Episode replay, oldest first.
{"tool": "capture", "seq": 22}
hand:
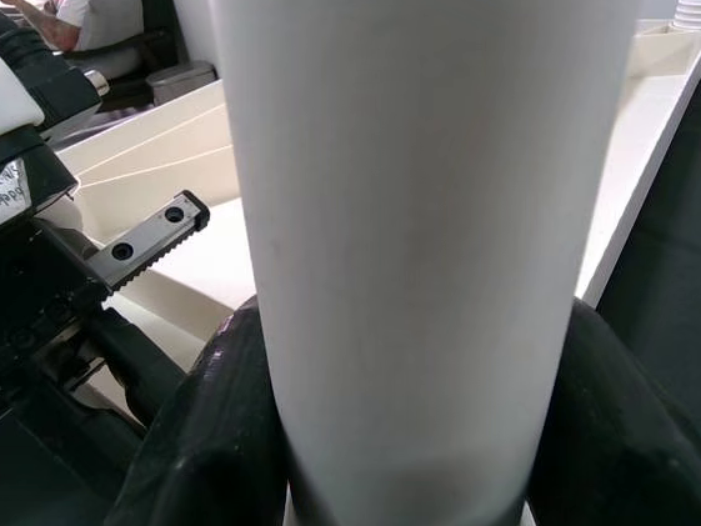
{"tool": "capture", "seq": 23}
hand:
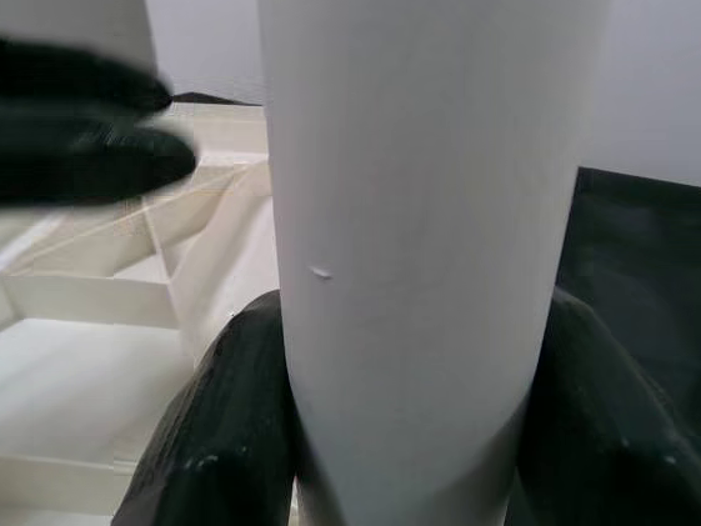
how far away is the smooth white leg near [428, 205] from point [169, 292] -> approx. 28.6 cm
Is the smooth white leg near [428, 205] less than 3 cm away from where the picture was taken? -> no
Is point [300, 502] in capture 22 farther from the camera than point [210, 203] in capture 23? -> no
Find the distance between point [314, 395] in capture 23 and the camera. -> approx. 6.4 cm
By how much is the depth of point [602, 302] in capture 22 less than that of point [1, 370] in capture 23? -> 7.5 cm
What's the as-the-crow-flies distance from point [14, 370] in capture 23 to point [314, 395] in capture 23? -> approx. 28.4 cm
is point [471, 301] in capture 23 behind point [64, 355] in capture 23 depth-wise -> no
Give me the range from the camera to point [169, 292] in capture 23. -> approx. 31.1 cm
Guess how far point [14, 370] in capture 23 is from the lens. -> approx. 27.9 cm
